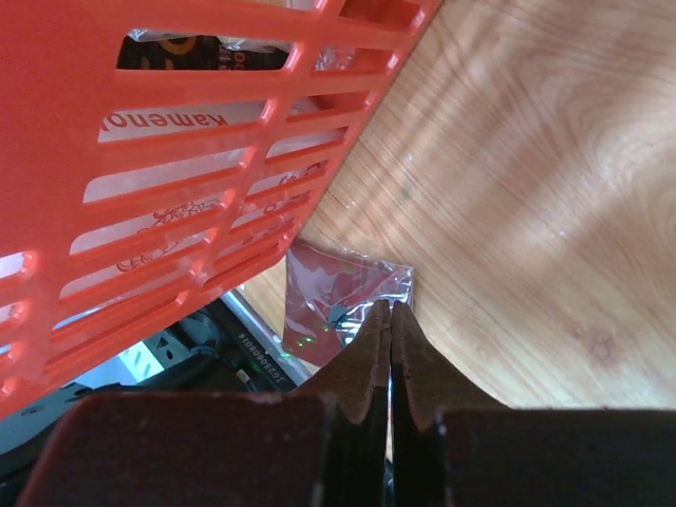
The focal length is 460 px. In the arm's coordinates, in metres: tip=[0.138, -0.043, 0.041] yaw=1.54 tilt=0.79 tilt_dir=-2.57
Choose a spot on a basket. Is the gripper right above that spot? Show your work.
Basket: at (33, 85)
Spot straight below the gripper: (437, 282)
Gap right in the picture: about -0.007 m
Gap up in the picture: about 0.062 m
Picture right, in the arm's axes = (cos(yaw), sin(yaw)) = (cos(1.54), sin(1.54)) = (0.031, 1.000)
Picture up, in the arm's axes = (-sin(yaw), cos(yaw)) = (-1.000, 0.031)
Move = gap right * picture right + gap up * picture up = -0.007 * (0.031, 1.000) + 0.062 * (-1.000, 0.031) = (-0.062, -0.005) m
Goal = tip + move = (0.138, -0.043) + (-0.062, -0.005) = (0.076, -0.048) m
Length of the move = sqrt((-0.062)^2 + (-0.005)^2) = 0.062 m
Lined up (within 0.02 m)? 0.062 >= 0.02, so no
